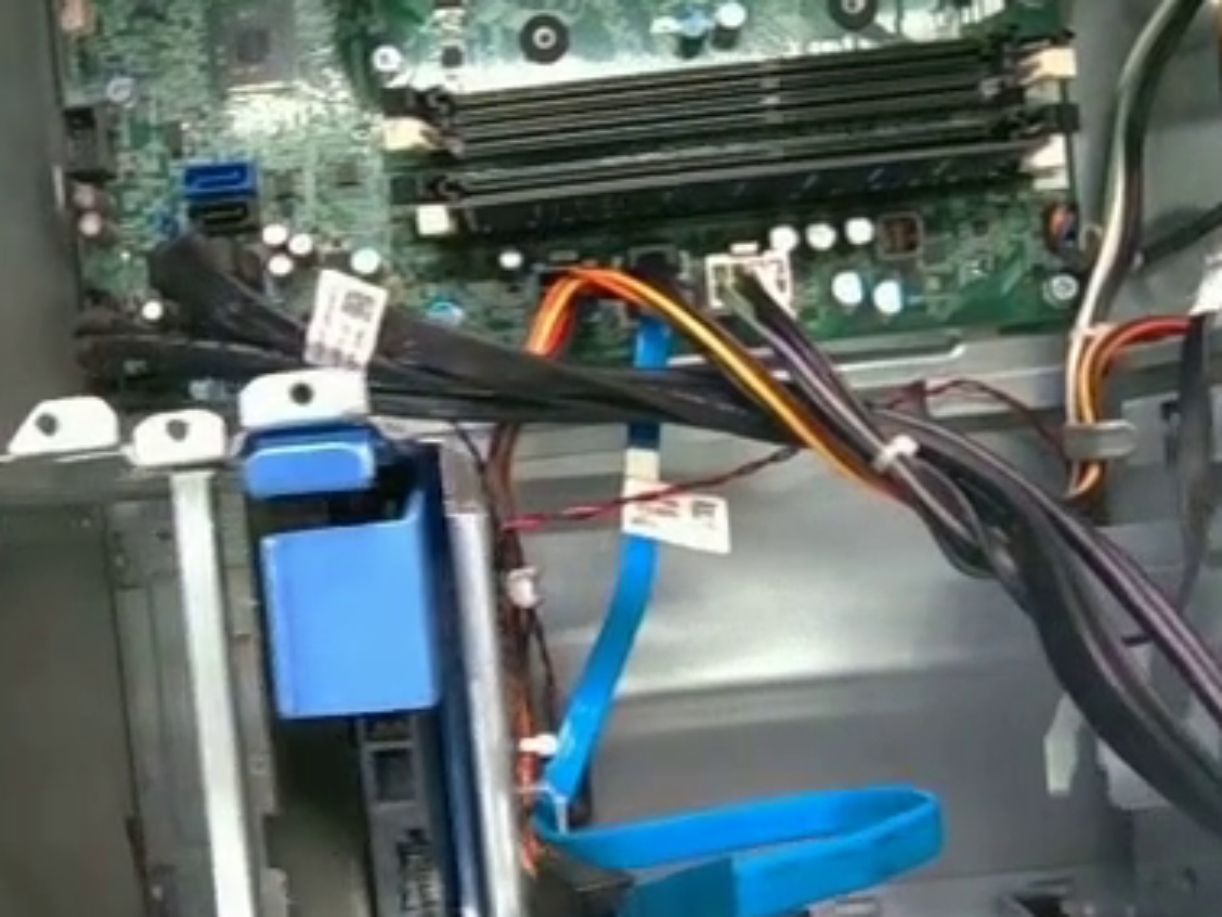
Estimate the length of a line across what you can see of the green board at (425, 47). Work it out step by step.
Actual span ≈ 20.3 cm
Edge pixels: (60, 47), (892, 47)
Span in the image = 892 - 60 = 832 px
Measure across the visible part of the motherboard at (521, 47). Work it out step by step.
Actual span ≈ 24.2 cm
Edge pixels: (60, 47), (1067, 47)
Span in the image = 1067 - 60 = 1007 px
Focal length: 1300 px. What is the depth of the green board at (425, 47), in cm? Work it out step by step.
Depth = focal length * actual span / span in the image = 1300 * 20.3 / 832 = 31.7 cm
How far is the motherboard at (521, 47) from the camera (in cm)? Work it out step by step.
Depth = focal length * actual span / span in the image = 1300 * 24.2 / 1007 = 31.2 cm
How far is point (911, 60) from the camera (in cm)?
30.5
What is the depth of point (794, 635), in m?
0.335
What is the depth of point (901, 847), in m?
0.175
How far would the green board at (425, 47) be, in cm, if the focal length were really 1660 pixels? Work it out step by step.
Depth = focal length * actual span / span in the image = 1660 * 20.3 / 832 = 40.5 cm
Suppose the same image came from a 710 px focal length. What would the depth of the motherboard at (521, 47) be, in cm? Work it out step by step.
Depth = focal length * actual span / span in the image = 710 * 24.2 / 1007 = 17.1 cm
